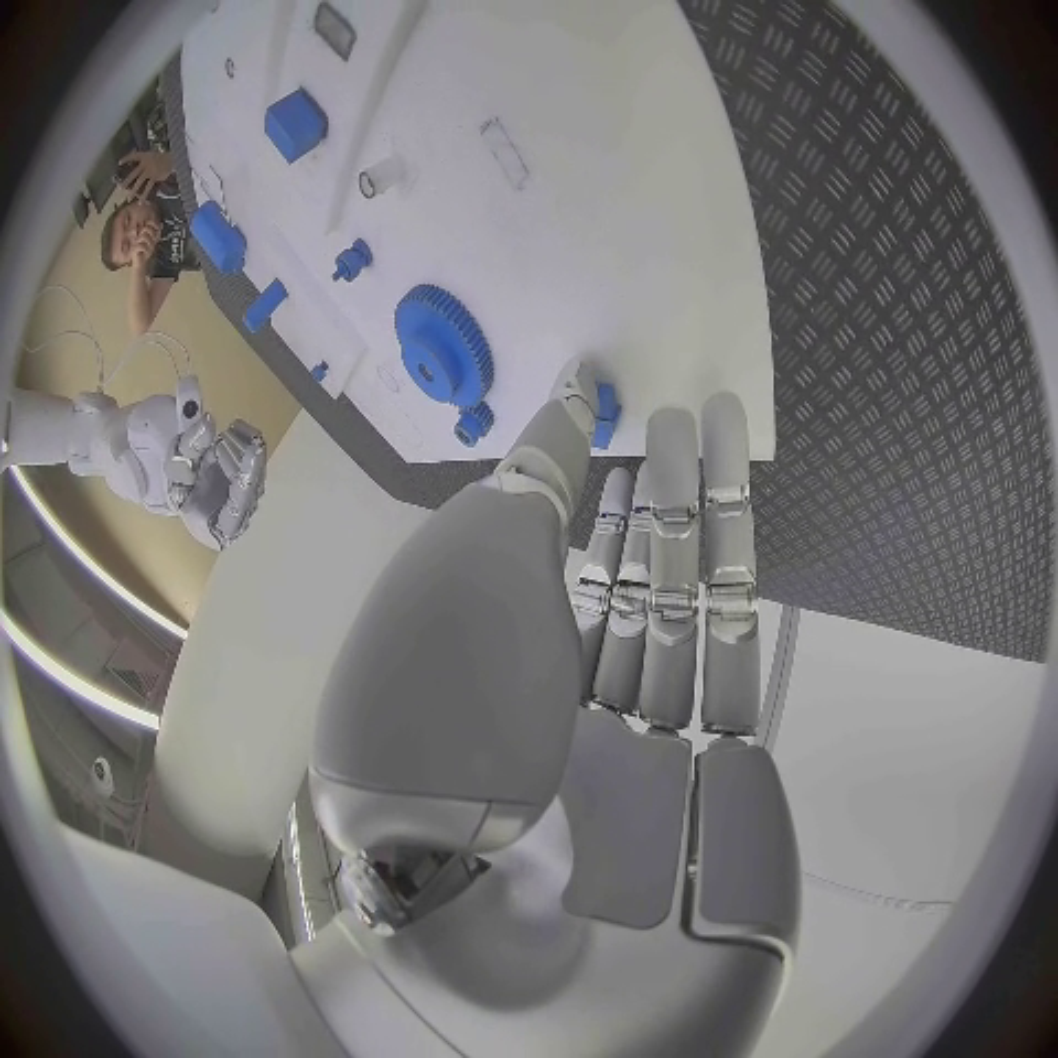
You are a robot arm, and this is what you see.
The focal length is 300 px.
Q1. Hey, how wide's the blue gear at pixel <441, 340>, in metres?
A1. Maybe 0.057m.

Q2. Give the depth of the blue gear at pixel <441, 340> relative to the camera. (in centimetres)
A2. 12.6cm.

